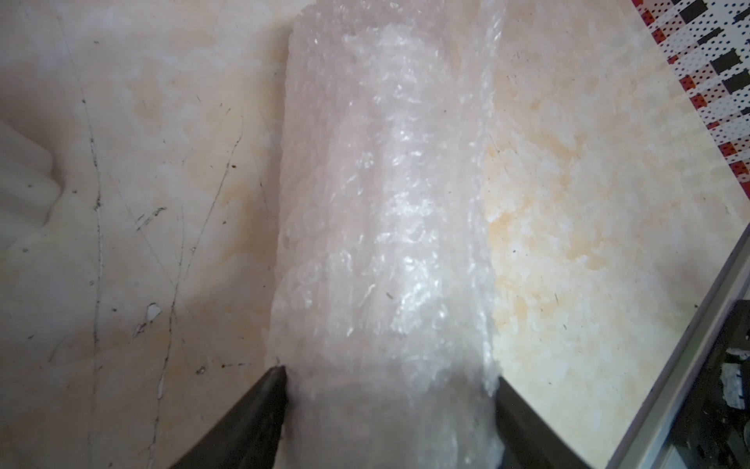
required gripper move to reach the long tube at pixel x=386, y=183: 0 centimetres right, 6 centimetres up and 2 centimetres forward.
